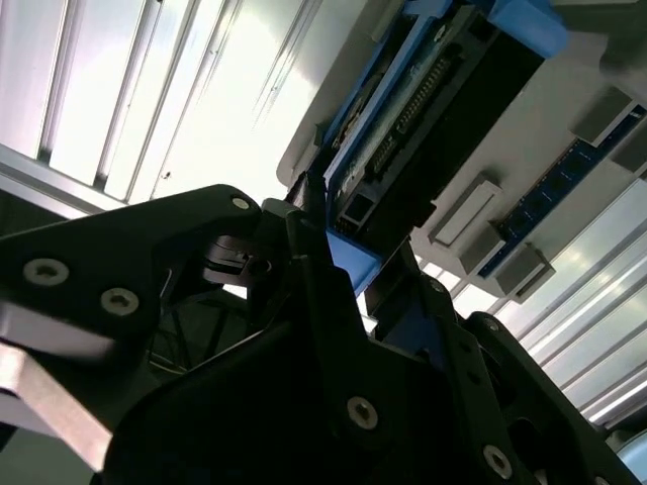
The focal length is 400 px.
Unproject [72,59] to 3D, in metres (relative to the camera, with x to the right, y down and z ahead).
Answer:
(-0.156, -0.114, 0.248)

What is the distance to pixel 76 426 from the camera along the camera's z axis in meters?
0.06

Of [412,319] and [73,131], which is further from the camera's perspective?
[73,131]

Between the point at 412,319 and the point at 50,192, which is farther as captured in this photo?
the point at 50,192

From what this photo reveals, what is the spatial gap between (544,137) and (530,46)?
7.28 inches

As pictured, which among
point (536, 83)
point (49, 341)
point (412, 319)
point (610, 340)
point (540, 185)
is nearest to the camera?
point (49, 341)

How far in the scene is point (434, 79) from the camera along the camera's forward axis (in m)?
0.10

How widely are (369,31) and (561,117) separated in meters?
0.13

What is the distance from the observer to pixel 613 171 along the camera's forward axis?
0.26m

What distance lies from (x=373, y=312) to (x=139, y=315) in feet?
0.27

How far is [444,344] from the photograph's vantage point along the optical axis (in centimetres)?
9.0

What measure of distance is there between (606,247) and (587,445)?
27.2 cm

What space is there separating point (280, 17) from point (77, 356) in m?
0.23

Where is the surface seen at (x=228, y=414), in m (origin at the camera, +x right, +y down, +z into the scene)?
(-0.014, 0.027, 0.062)

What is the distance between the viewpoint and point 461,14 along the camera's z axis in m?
0.10

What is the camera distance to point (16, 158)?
279 millimetres

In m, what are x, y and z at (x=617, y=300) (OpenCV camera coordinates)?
(0.243, 0.049, 0.326)

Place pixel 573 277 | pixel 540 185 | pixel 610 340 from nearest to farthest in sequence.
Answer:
pixel 540 185
pixel 573 277
pixel 610 340

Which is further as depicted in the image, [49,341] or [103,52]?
[103,52]

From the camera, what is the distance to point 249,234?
0.11 m

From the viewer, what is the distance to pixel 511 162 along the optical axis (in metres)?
0.26

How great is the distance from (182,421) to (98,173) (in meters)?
0.28

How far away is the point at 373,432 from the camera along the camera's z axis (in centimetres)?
6.1
